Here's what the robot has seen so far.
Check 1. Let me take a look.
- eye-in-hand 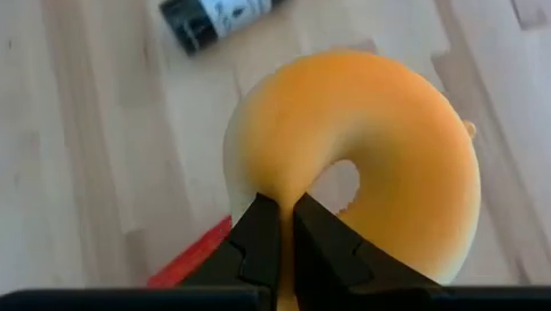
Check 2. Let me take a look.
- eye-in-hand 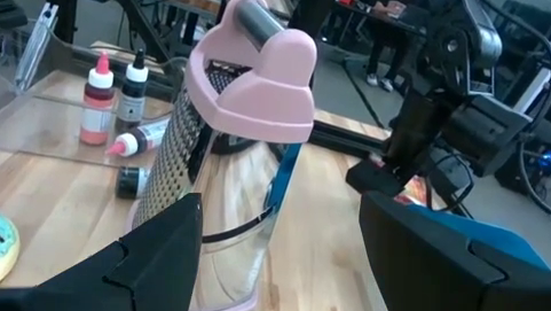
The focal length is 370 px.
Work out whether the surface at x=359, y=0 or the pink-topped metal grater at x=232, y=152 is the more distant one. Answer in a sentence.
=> The more distant is the surface at x=359, y=0.
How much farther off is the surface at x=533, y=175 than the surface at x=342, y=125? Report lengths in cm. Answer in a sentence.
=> The gap is 241.4 cm.
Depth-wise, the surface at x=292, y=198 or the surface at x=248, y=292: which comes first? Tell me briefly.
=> the surface at x=248, y=292
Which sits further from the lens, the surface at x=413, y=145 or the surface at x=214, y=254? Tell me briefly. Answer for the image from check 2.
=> The surface at x=413, y=145.
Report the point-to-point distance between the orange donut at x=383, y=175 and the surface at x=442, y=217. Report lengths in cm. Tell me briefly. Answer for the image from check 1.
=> 1.9 cm or so.
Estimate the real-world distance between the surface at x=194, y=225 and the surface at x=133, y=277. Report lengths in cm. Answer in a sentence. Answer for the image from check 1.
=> I'd say 4.9 cm.
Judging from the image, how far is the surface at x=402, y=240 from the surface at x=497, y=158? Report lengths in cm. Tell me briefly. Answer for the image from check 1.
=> About 15.4 cm apart.
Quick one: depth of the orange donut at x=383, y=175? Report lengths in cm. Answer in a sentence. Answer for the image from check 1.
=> It's about 11.1 cm away.
